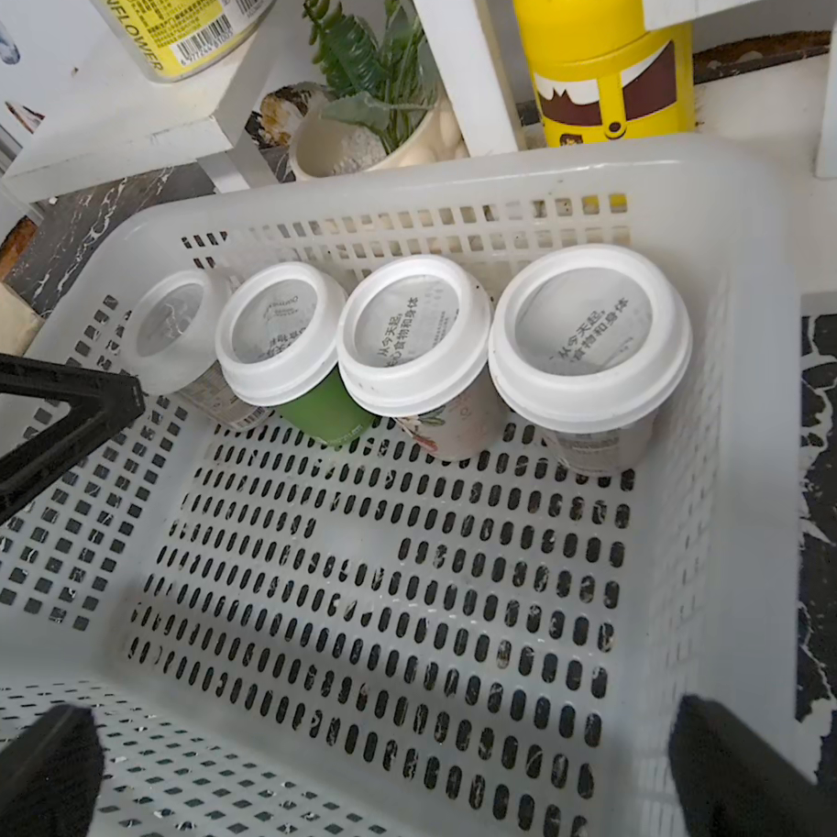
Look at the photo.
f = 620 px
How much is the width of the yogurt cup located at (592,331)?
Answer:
68 mm
